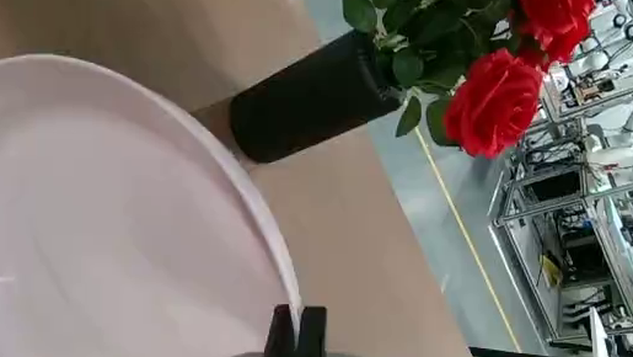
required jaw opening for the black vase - 0.09 metres
